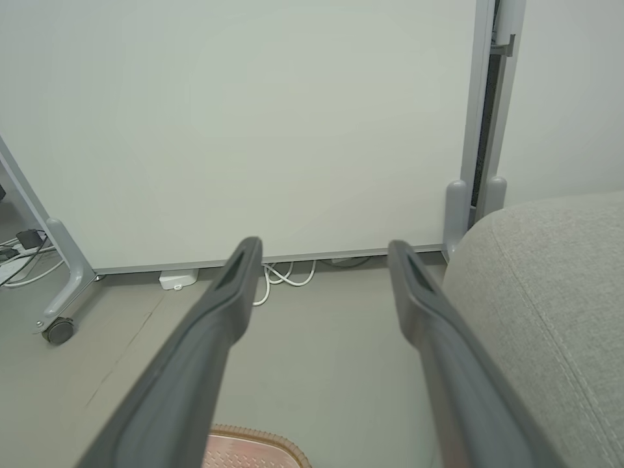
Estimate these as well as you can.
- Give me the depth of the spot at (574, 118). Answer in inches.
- I'd estimate 21.8 inches.
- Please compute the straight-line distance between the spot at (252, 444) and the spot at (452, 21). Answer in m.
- 0.682 metres or so.
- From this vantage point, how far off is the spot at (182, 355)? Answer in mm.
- The spot at (182, 355) sits about 67 millimetres away.
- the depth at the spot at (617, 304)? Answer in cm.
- It's 21.5 centimetres away.
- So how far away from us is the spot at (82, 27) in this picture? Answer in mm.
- That's 550 millimetres.
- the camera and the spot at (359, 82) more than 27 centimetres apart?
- yes
